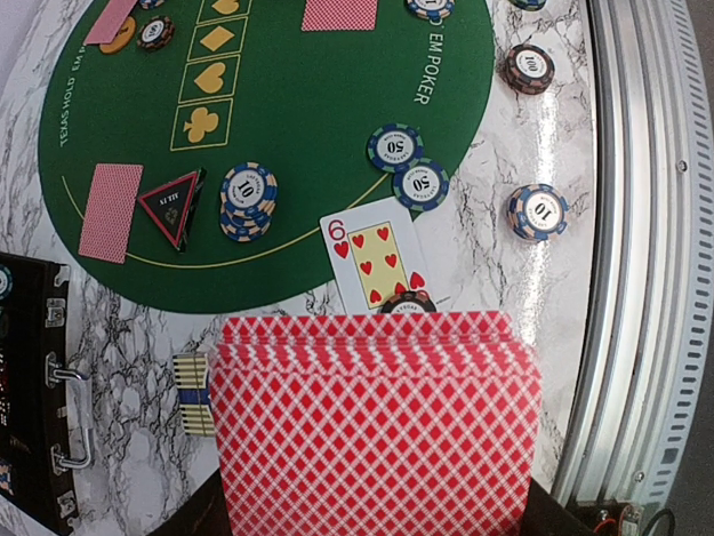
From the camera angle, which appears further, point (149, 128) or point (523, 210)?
point (149, 128)

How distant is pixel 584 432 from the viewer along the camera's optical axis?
0.248 meters

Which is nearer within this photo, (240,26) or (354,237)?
(354,237)

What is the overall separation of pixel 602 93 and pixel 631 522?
37.9 cm

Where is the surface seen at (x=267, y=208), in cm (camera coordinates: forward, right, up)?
(26.6, -6.3, 4.2)

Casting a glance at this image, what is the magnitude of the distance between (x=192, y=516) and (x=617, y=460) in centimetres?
32.8

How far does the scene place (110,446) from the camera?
29.0 centimetres

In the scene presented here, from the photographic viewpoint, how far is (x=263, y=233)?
278 millimetres

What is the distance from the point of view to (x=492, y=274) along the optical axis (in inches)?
10.35

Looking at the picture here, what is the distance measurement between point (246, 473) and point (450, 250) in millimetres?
225

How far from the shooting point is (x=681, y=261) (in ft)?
0.805

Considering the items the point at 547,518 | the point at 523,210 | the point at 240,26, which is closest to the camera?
the point at 547,518

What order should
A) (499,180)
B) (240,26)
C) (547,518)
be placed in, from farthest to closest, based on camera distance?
(240,26), (499,180), (547,518)

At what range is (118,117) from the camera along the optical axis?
305mm

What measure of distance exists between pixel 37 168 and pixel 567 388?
0.558 meters

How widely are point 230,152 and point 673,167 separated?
37.9cm

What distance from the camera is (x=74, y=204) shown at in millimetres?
305

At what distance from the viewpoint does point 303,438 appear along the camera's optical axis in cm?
6.4

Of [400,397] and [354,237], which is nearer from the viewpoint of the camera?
[400,397]

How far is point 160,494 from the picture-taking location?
282mm

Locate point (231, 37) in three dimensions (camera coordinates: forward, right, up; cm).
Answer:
(29.6, -11.5, 21.0)

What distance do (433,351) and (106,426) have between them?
36.4 centimetres

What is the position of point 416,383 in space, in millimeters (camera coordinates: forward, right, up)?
(62, 10, -19)
